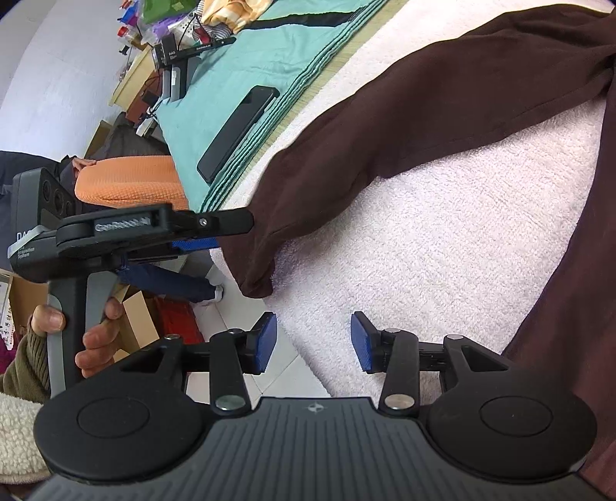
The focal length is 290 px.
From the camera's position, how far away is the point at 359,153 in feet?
0.564

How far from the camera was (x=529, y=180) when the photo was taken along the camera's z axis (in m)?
0.119

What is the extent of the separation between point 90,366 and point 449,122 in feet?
0.978

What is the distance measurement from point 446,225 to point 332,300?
8.2 centimetres

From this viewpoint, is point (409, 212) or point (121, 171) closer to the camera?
point (409, 212)

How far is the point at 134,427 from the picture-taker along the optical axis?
44 millimetres

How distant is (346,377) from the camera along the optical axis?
0.518 feet

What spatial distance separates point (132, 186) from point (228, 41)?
41.6 centimetres

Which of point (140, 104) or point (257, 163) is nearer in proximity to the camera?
point (257, 163)

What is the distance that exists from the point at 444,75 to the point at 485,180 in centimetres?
7.8

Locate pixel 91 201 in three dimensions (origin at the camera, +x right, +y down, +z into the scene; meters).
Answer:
(-0.522, -0.128, 0.510)

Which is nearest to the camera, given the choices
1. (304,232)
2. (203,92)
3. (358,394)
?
(358,394)

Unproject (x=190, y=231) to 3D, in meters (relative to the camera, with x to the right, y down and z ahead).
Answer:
(-0.078, -0.016, 0.168)

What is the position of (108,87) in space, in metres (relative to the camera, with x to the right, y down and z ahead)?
(-1.559, -1.279, 1.459)

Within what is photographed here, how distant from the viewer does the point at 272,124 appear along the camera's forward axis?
0.300 meters

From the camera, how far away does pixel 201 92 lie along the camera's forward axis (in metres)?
0.506

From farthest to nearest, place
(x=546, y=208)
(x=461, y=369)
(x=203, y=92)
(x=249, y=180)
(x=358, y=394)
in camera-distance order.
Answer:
(x=203, y=92)
(x=249, y=180)
(x=358, y=394)
(x=546, y=208)
(x=461, y=369)

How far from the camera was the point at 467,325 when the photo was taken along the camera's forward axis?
125 millimetres

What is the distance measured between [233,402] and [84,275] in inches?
6.15

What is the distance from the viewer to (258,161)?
0.283 metres

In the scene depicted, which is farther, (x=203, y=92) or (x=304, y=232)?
(x=203, y=92)

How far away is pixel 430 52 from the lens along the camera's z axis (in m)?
0.143

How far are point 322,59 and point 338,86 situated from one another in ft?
0.250
